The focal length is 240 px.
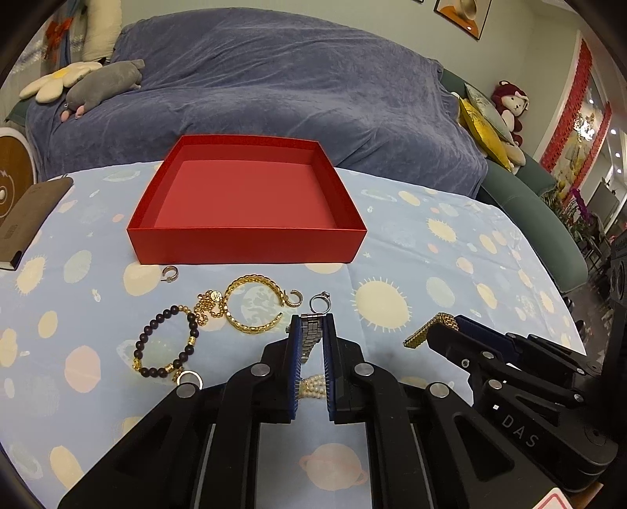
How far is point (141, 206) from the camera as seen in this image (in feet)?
0.659

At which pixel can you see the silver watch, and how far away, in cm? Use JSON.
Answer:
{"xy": [311, 333], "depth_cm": 12.4}

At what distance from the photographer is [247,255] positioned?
0.768 feet

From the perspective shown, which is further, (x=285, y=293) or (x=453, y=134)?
(x=453, y=134)

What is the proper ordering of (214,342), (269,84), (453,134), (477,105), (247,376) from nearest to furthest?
(247,376)
(214,342)
(269,84)
(453,134)
(477,105)

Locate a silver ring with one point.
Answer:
[321, 302]

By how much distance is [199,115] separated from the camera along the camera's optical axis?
24.57 inches

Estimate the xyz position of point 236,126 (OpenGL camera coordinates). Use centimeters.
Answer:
(-25.6, 44.9, -67.8)

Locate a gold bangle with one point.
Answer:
[250,304]

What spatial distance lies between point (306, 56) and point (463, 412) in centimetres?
132.0

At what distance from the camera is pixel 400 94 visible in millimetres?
1028

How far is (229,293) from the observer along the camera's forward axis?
8.49 inches

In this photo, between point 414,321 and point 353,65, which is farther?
point 353,65

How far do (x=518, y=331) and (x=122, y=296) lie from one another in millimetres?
516

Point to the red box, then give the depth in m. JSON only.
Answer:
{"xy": [243, 204], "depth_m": 0.306}

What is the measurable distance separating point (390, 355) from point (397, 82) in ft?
4.713

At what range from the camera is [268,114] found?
0.687m

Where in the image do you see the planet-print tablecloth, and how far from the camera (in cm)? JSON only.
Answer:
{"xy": [450, 251], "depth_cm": 35.0}

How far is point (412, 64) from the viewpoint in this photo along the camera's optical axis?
3.438 ft

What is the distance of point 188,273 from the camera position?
218 millimetres

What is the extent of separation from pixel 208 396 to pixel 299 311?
16.0 centimetres

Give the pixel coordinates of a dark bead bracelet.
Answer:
[164, 345]

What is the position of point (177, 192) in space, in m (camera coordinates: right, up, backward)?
(-0.193, 0.099, -0.292)
